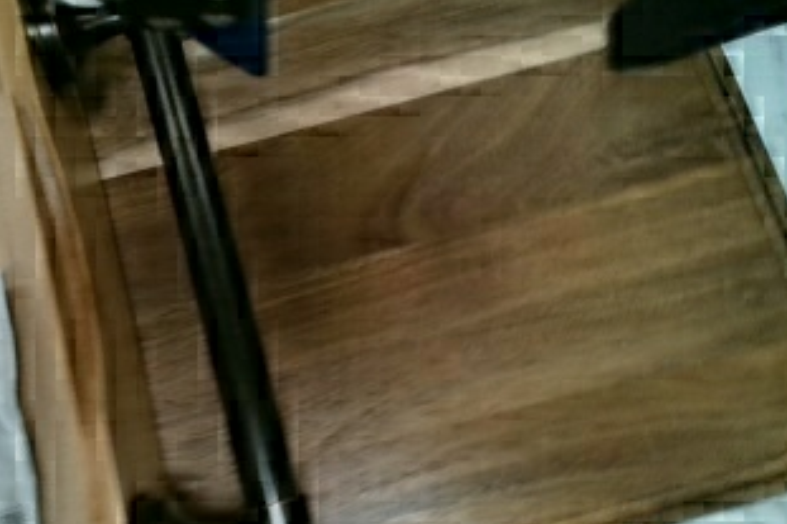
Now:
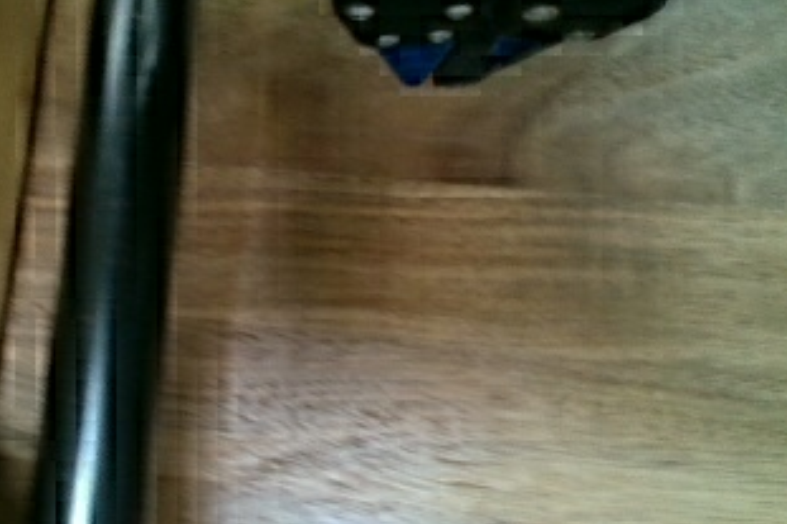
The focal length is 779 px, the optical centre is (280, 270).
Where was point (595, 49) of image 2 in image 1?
[420, 155]
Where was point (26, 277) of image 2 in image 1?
[154, 389]
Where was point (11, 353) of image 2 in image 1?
[162, 434]
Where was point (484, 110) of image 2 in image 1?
[373, 207]
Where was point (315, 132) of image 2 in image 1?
[286, 250]
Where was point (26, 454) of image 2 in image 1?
[193, 486]
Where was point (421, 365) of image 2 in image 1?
[389, 358]
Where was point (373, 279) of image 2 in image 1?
[347, 320]
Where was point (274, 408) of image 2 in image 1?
[319, 410]
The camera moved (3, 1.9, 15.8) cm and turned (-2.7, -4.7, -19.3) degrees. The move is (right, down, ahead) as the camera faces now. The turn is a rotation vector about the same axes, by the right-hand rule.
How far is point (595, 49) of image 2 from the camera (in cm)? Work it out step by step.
Match in image 1: (420, 155)
Lens distortion: small
Corrected for the turn = (420, 155) rotated by (2.7, 4.7, 19.3) degrees = (525, 180)
Disparity in y = 180 - 49 = 131 px
Pixels from centre = 180 - 270 = -90 px
Depth = (focal length · move down - pixels from centre · move ahead) / disparity = (779 · 1.9 - (-90) · 15.8) / 131 = (1480.1 - (-1422)) / 131 = 2902.1 / 131 = 22.2 cm
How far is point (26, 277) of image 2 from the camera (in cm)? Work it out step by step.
Match in image 1: (154, 389)
Lens distortion: small
Corrected for the turn = (154, 389) rotated by (2.7, 4.7, 19.3) degrees = (193, 314)
Disparity in x = 193 - 26 = 167 px
Pixels from centre = 193 - 280 = -87 px
Depth = (focal length · move right - pixels from centre · move ahead) / disparity = (779 · 3 - (-87) · 15.8) / 167 = (2337 - (-1374.6)) / 167 = 3711.6 / 167 = 22.2 cm
